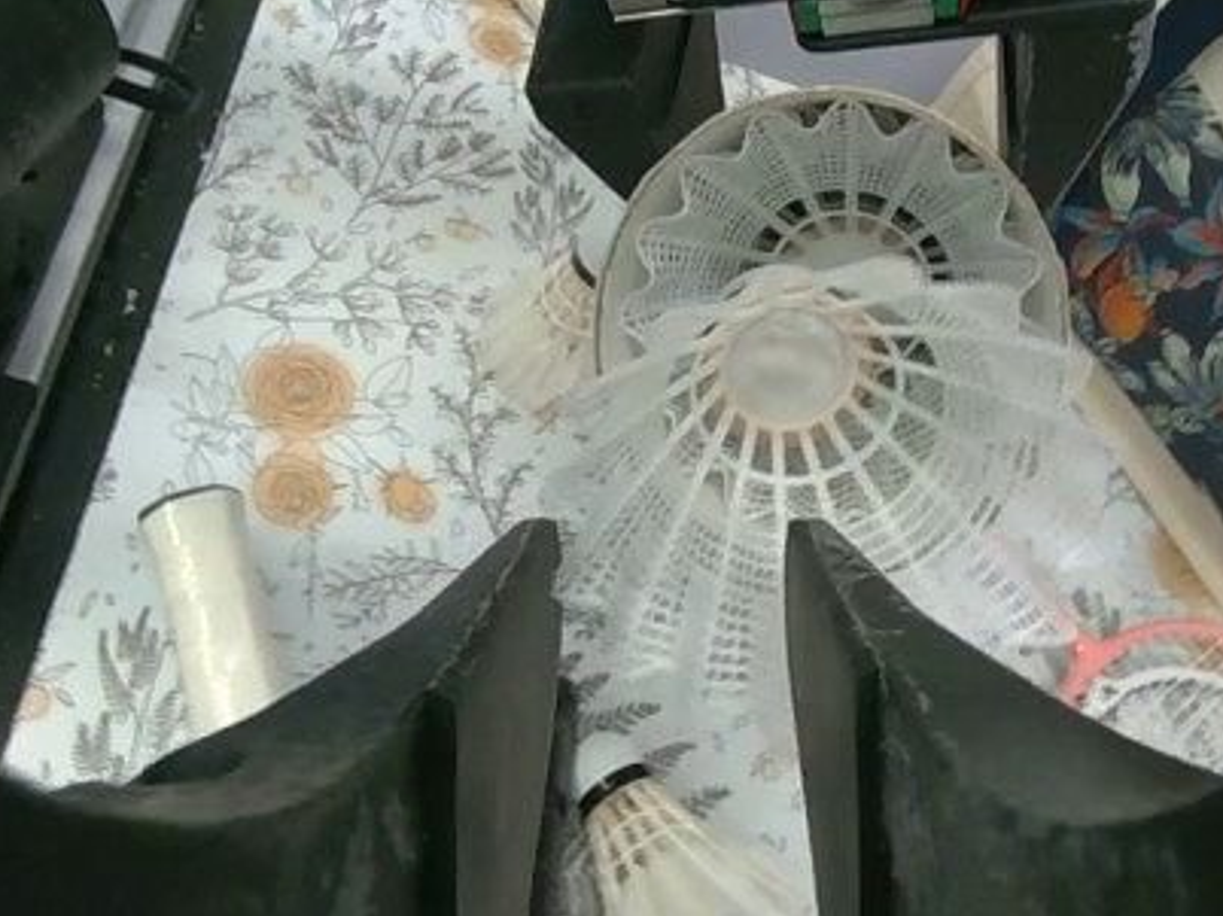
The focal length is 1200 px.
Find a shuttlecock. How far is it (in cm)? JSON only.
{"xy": [698, 905], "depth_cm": 34.7}
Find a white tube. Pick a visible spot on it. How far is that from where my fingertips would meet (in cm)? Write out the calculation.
Where the fingertips would meet: at (664, 555), depth: about 14.9 cm
White tube: at (196, 531), depth: about 34.1 cm
Ahead = object depth - fingertip depth = 34.1 - 14.9 = 19.2 cm
Right of the fingertips: about -13.7 cm
Down from the fingertips: about 1.8 cm
Total distance = sqrt(ahead^2 + right^2 + down^2) = sqrt(19.2^2 + (-13.7)^2 + 1.8^2) = 23.7 cm
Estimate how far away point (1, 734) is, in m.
0.34
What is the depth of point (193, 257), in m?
0.44
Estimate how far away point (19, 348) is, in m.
0.40
